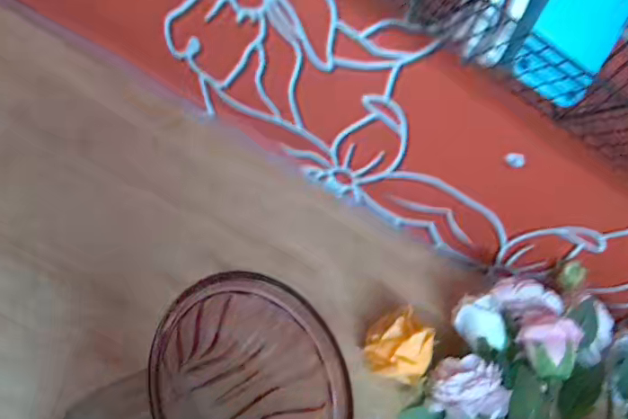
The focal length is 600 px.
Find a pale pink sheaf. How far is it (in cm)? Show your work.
Pixel: (468, 392)
Edges: (430, 379), (509, 396)
Size in pixels = √((509 - 430)² + (396 - 379)²) = 81 px
Actual size ≈ 6.8 cm
Depth = focal length · actual size / size in pixels = 600 · 6.8 / 81 = 50.4 cm
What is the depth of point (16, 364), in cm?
41.9
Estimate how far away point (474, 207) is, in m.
0.659
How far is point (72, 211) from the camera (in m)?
0.495
